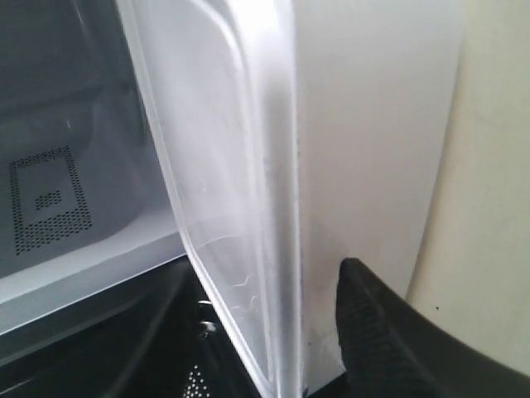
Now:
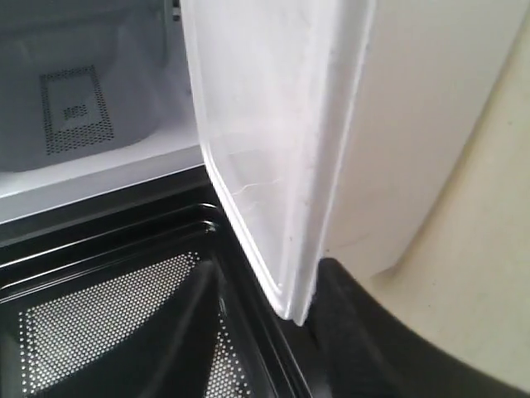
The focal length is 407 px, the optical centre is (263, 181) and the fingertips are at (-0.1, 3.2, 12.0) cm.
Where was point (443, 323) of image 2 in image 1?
out of view
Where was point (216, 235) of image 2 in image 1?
[217, 339]
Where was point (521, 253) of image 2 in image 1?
out of view
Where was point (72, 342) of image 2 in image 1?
out of view
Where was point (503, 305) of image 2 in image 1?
out of view
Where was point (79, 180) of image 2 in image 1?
[52, 286]
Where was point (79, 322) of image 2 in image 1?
out of view
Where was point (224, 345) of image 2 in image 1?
out of view
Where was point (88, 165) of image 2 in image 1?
[64, 265]
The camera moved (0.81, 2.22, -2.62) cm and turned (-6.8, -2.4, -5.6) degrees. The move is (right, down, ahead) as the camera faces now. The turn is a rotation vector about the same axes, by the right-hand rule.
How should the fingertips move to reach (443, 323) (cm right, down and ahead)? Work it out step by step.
Match in image 1: out of view, so can't triangulate
Depth by eye ≈ 18.3 cm
Right of the camera = (x − centre x) × depth / focal length = (443 − 263) × 18.3 / 407 = 8.1 cm
Down from the camera = (y − centre y) × depth / focal length = (323 − 181) × 18.3 / 407 = 6.4 cm
From the fingertips = (right, down, depth) − fingertips = (8.1, 6.4, 18.3) − (-0.1, 3.2, 12.0) = (8.2, 3.2, 6.3) cm
If I closed now, would that point be between the fingertips? no
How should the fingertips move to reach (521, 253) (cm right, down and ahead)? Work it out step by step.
Match in image 1: out of view, so can't triangulate
Depth by eye ≈ 13.4 cm
Right of the camera = (x − centre x) × depth / focal length = (521 − 263) × 13.4 / 407 = 8.5 cm
Down from the camera = (y − centre y) × depth / focal length = (253 − 181) × 13.4 / 407 = 2.4 cm
From the fingertips = (right, down, depth) − fingertips = (8.5, 2.4, 13.4) − (-0.1, 3.2, 12.0) = (8.6, -0.8, 1.4) cm
If I closed now, would that point be between the fingertips? no
